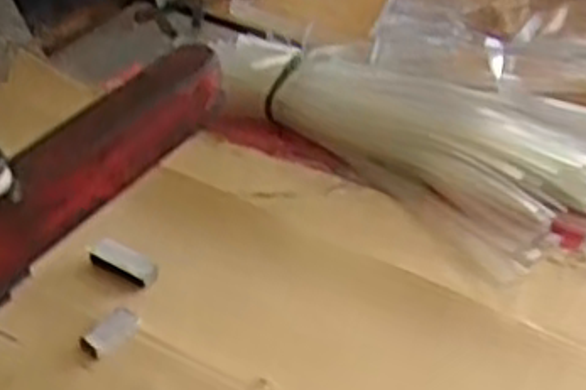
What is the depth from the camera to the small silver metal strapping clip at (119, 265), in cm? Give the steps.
Edge pixels: (92, 246), (156, 278)
Actual size across the line of sight ≈ 3.4 cm
Size in pixels = sqrt((156 - 92)^2 + (278 - 246)^2) = 72 px
Focal length ≈ 1020 px
Depth = focal length * actual size / size in pixels = 1020 * 3.4 / 72 = 48.2 cm
